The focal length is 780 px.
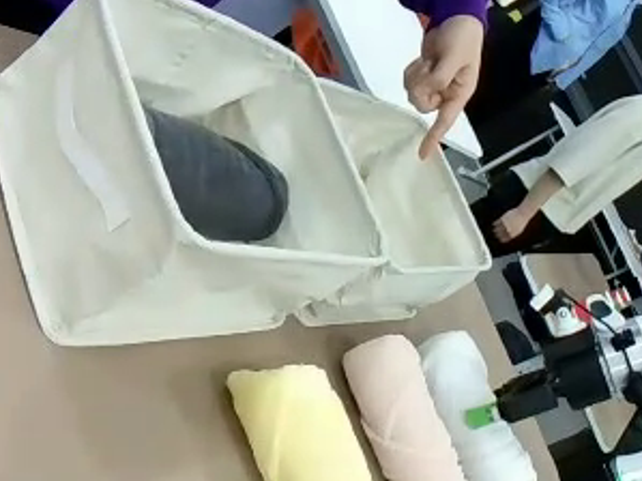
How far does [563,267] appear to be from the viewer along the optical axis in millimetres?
2301

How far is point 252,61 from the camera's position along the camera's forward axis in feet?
2.231

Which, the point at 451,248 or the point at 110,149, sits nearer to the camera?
the point at 110,149

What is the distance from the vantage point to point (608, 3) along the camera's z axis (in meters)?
2.571

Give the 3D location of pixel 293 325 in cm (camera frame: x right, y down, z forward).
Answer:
(-2.7, 8.1, 74.3)

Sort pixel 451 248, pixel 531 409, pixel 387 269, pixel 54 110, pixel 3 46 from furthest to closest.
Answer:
pixel 451 248
pixel 531 409
pixel 387 269
pixel 3 46
pixel 54 110

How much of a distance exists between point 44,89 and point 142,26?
97 millimetres

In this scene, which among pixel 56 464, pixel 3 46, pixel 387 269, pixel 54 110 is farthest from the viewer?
pixel 387 269

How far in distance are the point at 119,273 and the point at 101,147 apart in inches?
3.15

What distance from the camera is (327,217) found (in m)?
0.700

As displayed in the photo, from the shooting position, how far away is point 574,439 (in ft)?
6.723

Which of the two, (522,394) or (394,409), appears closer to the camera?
(394,409)

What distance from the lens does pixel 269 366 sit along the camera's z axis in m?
0.682

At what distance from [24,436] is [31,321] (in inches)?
3.20

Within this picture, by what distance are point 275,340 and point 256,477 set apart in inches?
5.88

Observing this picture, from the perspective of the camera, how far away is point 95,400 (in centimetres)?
49.9

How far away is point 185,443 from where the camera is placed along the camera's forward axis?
548 mm

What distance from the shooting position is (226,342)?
64.6 centimetres

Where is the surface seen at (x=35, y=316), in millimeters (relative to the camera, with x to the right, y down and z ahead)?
(-189, 47, 491)

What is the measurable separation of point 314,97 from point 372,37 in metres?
0.785

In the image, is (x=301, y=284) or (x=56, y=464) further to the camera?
(x=301, y=284)

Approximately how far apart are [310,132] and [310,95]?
1.37 inches

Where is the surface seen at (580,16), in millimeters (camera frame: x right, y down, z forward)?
(907, -815, 2598)
